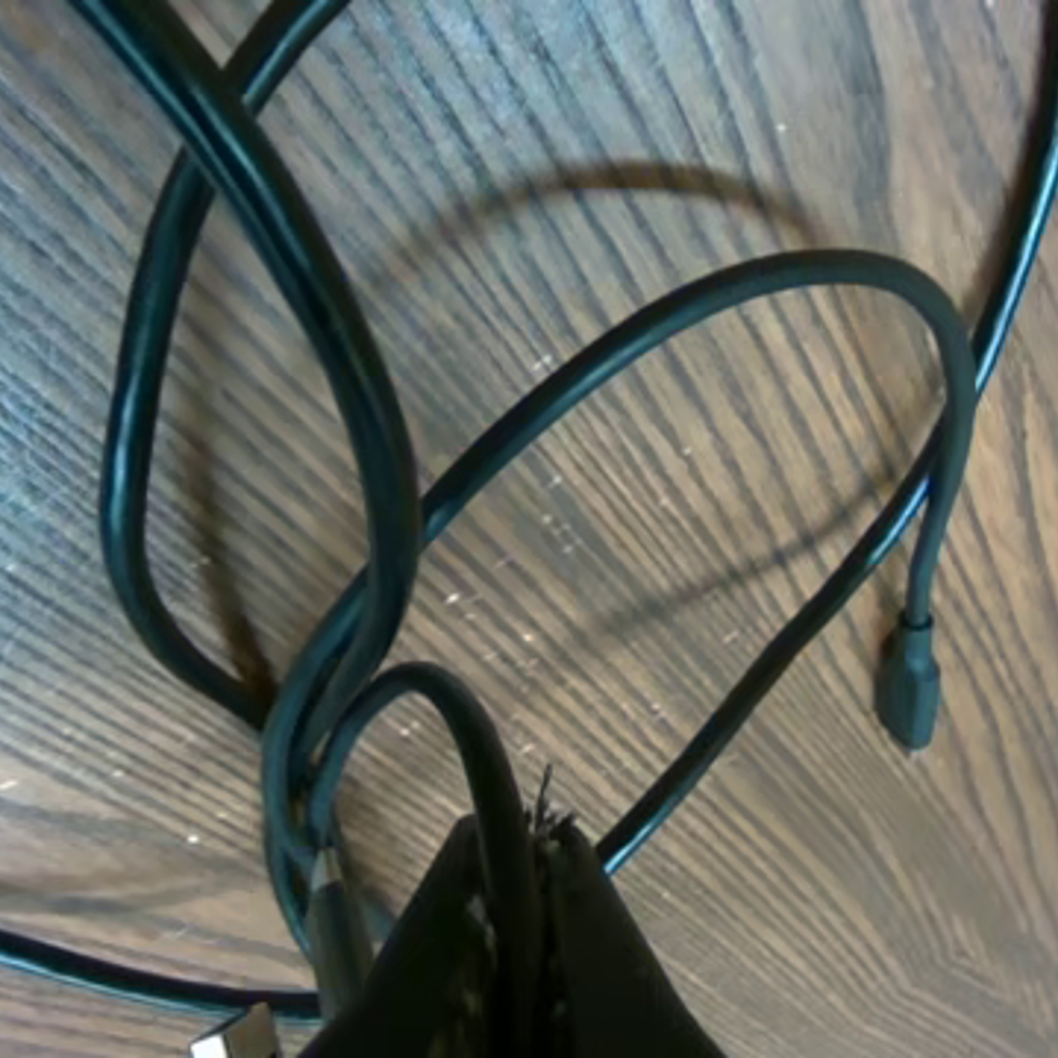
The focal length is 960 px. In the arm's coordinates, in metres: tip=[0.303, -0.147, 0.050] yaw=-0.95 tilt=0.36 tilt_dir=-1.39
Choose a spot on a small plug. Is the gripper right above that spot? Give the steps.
Small plug: pixel (912, 674)
Where the gripper would land: (399, 549)
Offset right in the image ≈ 0.103 m
Offset up in the image ≈ -0.054 m
Image right, in the arm's axes = (cos(yaw), sin(yaw)) = (cos(-0.95), sin(-0.95)) = (0.582, -0.813)
Image up, in the arm's axes = (-sin(yaw), cos(yaw)) = (0.813, 0.582)
Move = offset right × image right + offset up × image up = 0.103 × (0.582, -0.813) + (-0.054) × (0.813, 0.582) = (0.016, -0.115) m
New position = tip + move = (0.303, -0.147) + (0.016, -0.115) = (0.319, -0.262) m
Length of the move = √(0.016² + (-0.115)²) = 0.116 m
Lined up (within 0.02 m)? 0.116 ≥ 0.02, so no
